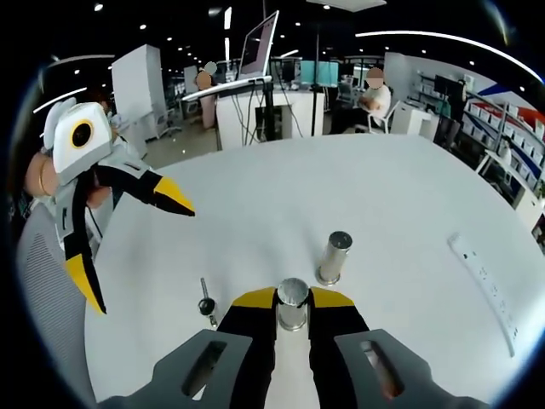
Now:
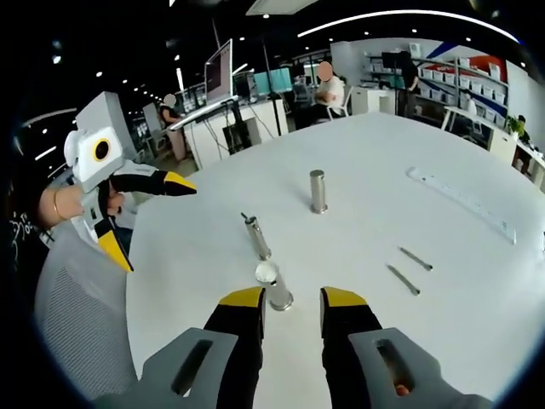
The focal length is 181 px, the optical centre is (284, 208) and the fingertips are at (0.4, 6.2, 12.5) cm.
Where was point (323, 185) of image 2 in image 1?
[343, 258]
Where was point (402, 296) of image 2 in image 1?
out of view
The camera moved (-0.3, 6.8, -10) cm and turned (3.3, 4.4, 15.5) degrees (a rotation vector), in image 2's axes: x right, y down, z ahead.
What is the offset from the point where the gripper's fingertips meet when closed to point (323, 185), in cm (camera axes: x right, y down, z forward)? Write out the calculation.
Match in image 1: (343, 258)
Lens distortion: small
With the camera's turn undone = (343, 258) rotated by (-3.3, -4.4, -15.5) degrees = (341, 252)
Parallax in y = 252 - 185 = 67 px
Pixels from centre = 252 - 208 = 44 px
Depth = (focal length · move down - pixels from centre · move ahead) / parallax = (181 · 6.8 - 44 · (-10)) / 67 = (1230.8 - (-440)) / 67 = 1670.8 / 67 = 24.9 cm
Right of the camera = (x - centre x) · depth / focal length = (323 - 284) · 24.9 / 181 = 5.4 cm
Down from the camera = (y - centre y) · depth / focal length = (185 - 208) · 24.9 / 181 = -3.2 cm
Offset = (right, down, depth) - fingertips = (5.4, -3.2, 24.9) - (0.4, 6.2, 12.5) = (5.0, -9.4, 12.4) cm
Between the fingers? no
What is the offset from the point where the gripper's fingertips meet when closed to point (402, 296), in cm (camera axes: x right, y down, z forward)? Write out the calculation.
Match in image 1: out of view, so can't triangulate
Estimated depth ≈ 14.5 cm
Right of the camera ≈ 12.6 cm
Down from the camera ≈ 9.4 cm
Offset = (right, down, depth) - fingertips = (12.6, 9.4, 14.5) - (0.4, 6.2, 12.5) = (12.2, 3.2, 2.0) cm
Between the fingers? no
